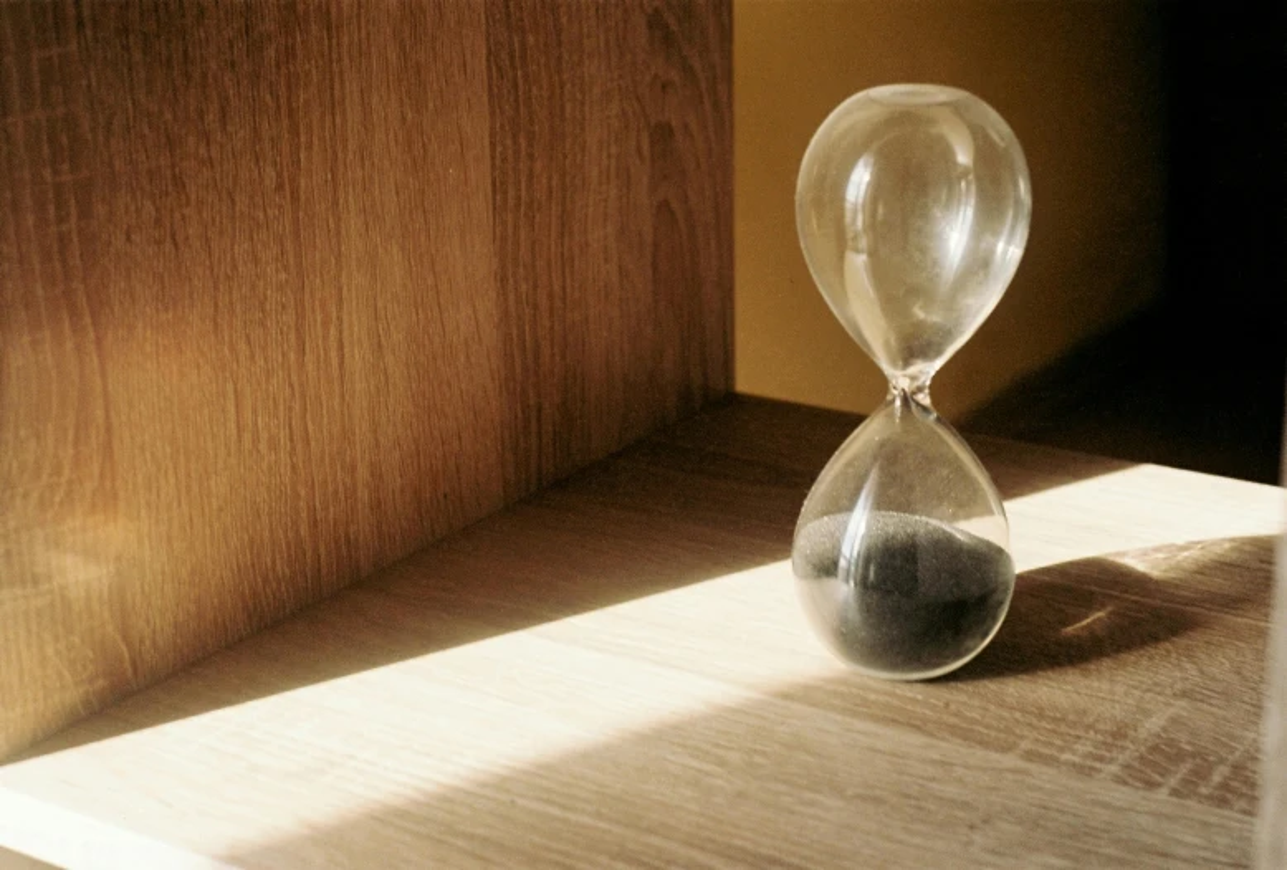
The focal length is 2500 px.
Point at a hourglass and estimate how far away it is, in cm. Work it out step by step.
Pixel: (910, 313)
Endpoints: (900, 675), (915, 85)
Size in the image = √((915 - 900)² + (675 - 85)²) = 590 px
Real size ≈ 14.9 cm
Depth = focal length × real size / size in the image = 2500 × 14.9 / 590 = 63.1 cm
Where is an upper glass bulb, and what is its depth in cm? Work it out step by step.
Pixel: (912, 220)
Endpoints: (909, 386), (918, 85)
Size in the image = √((918 - 909)² + (386 - 85)²) = 301 px
Real size ≈ 7.4 cm
Depth = focal length × real size / size in the image = 2500 × 7.4 / 301 = 61.5 cm
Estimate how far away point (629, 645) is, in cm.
67.9
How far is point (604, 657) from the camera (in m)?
0.67
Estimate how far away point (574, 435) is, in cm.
81.6
